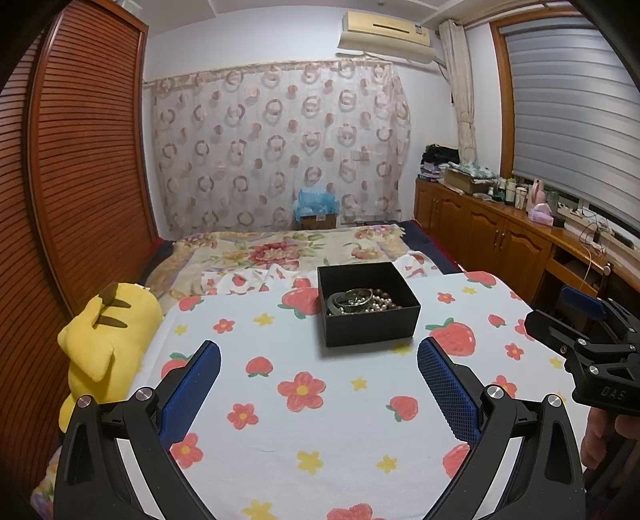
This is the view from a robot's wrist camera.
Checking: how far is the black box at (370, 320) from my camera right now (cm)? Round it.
30 centimetres.

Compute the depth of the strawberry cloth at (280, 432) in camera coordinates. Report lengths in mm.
216 millimetres.

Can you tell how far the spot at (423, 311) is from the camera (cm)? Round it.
38 centimetres.

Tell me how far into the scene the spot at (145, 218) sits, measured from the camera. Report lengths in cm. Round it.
102 centimetres.

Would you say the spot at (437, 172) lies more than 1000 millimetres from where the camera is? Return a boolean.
True

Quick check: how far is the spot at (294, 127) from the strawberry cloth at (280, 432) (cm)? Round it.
212 centimetres.

